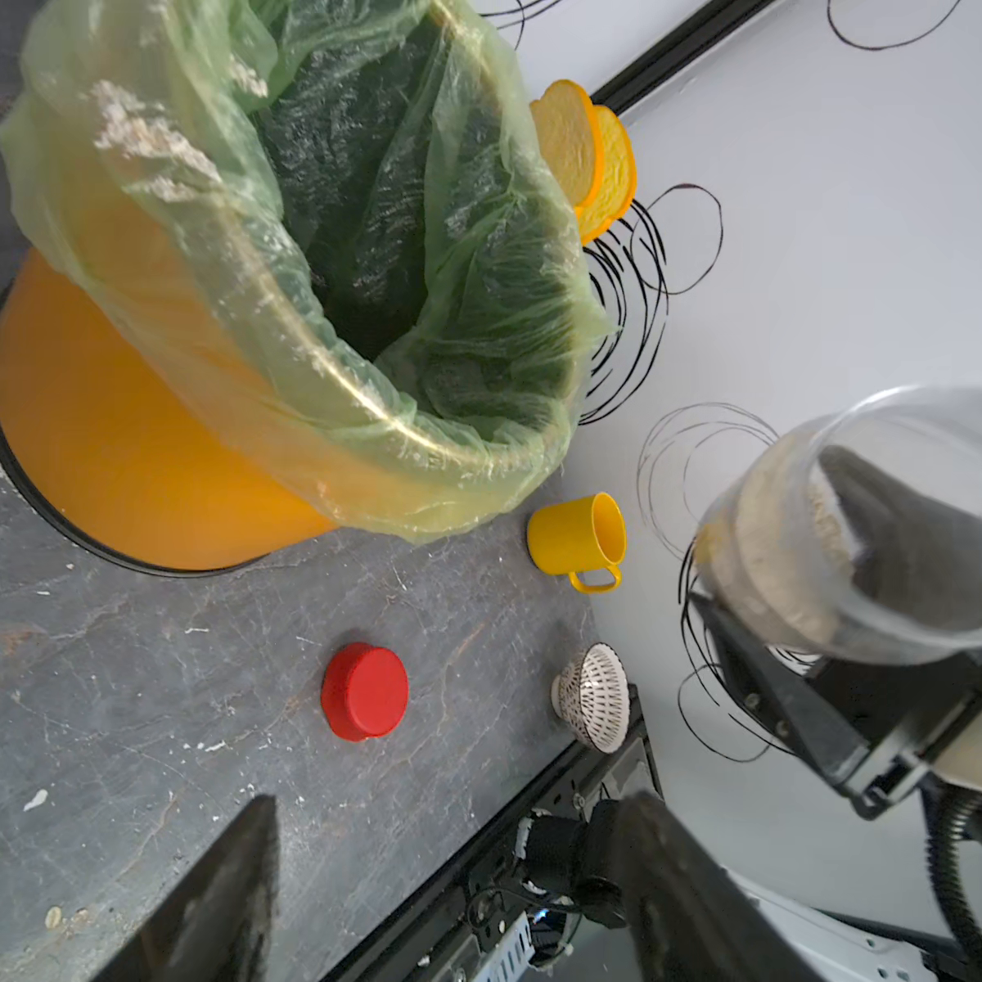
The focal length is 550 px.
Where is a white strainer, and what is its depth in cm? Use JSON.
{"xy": [588, 718], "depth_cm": 64.1}
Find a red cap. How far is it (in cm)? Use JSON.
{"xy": [365, 680], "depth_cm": 43.4}
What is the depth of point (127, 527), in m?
0.310
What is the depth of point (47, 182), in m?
0.186
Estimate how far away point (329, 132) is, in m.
0.299
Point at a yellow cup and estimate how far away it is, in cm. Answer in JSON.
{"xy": [578, 540], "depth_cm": 62.9}
